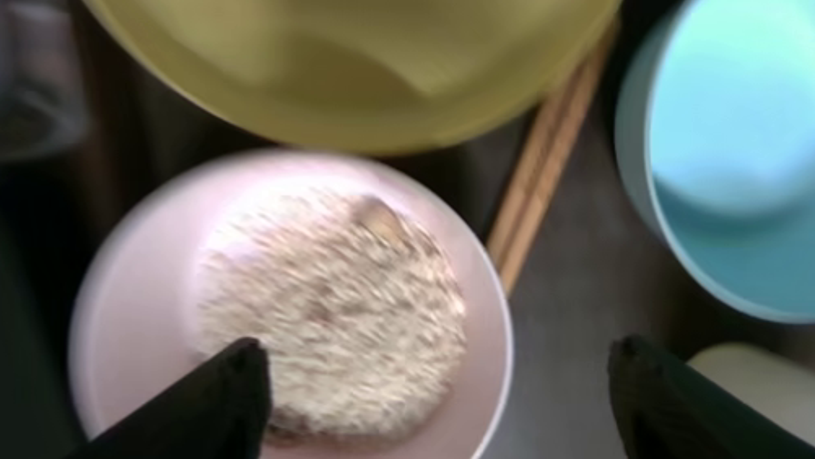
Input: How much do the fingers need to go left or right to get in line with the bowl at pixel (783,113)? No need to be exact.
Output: Just about 14 centimeters to the right.
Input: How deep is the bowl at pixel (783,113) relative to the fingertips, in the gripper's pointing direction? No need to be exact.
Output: The bowl at pixel (783,113) is 12 centimeters ahead.
